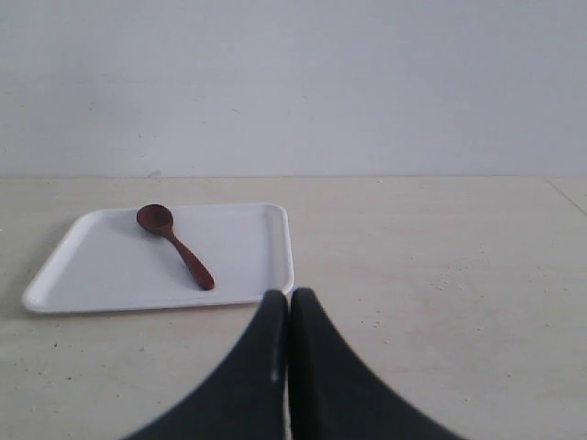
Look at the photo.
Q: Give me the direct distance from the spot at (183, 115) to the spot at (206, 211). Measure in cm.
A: 15.8
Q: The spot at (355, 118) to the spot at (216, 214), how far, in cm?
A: 24.3
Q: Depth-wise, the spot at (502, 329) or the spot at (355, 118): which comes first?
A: spot at (502, 329)
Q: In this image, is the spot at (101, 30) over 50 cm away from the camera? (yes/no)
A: yes
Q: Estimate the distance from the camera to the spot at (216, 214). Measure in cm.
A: 58.8
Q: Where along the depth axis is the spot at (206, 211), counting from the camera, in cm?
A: 59.2
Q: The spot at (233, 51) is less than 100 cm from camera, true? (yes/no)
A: yes
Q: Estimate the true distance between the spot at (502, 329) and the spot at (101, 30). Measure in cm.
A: 58.4
